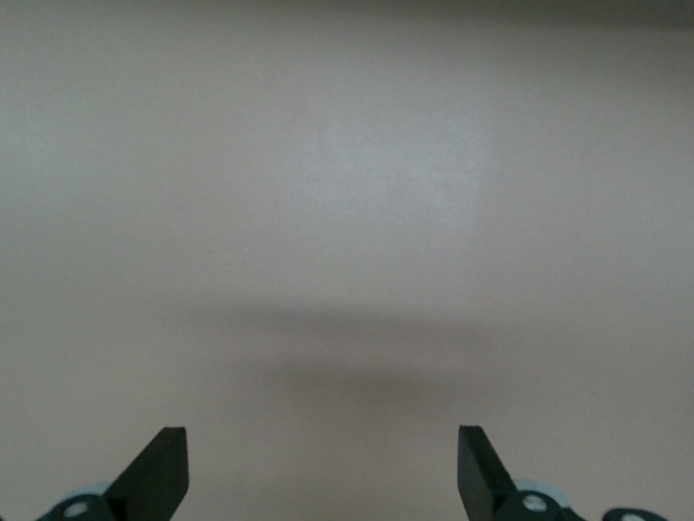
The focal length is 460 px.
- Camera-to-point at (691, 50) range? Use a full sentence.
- The camera sees the point at (691, 50) at a depth of 51.0 centimetres.
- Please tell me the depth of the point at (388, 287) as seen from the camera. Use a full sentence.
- From the viewpoint of this photo, the point at (388, 287) is 55.2 centimetres away.
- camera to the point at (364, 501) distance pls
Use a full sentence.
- The point at (364, 501) is at a depth of 57.7 centimetres.
